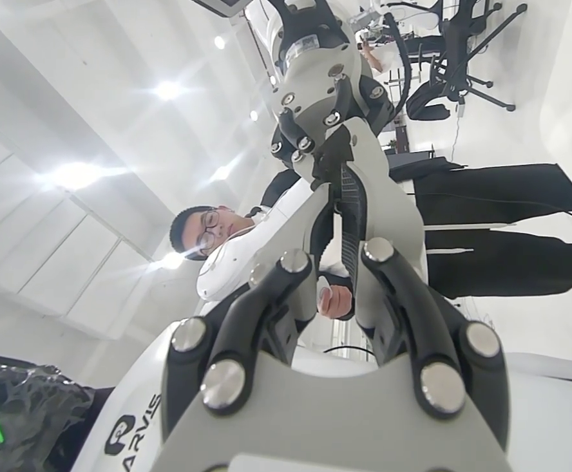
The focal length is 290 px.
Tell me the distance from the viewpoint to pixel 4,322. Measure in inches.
about 163.1 in
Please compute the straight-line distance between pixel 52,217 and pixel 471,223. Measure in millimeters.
about 4716 mm
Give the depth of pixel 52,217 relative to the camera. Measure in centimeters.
about 408.2 cm
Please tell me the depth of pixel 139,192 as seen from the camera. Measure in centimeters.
about 471.9 cm
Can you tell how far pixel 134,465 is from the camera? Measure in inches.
about 13.7 in
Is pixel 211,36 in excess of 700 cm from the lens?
no
